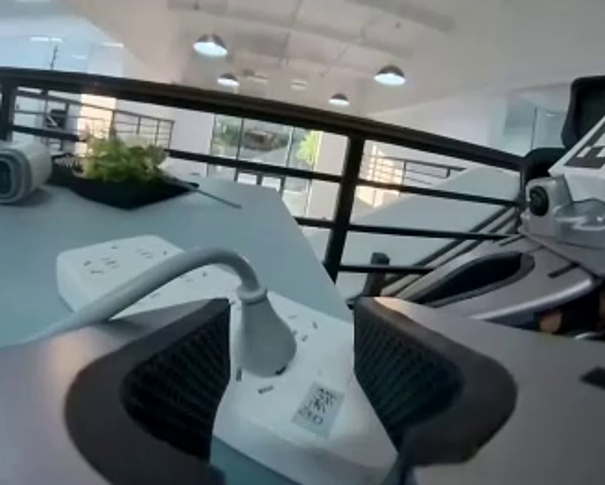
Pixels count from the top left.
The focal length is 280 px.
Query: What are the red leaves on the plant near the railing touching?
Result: The plant's leaves are green, not red.
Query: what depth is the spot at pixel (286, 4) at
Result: 3.754 m
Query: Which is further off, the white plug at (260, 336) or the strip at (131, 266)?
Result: the strip
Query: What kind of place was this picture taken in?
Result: It was taken inside a bright building with a railing, large windows and a high ceiling.
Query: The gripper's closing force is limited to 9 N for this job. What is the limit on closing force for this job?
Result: The closing force is limited to 9 N.
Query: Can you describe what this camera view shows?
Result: Two dark, textured gripper fingers are positioned around a white plug and its cord on a power strip. A green plant and a black railing are further back, with lamps hanging from the ceiling. Part of another machine is visible on the right.
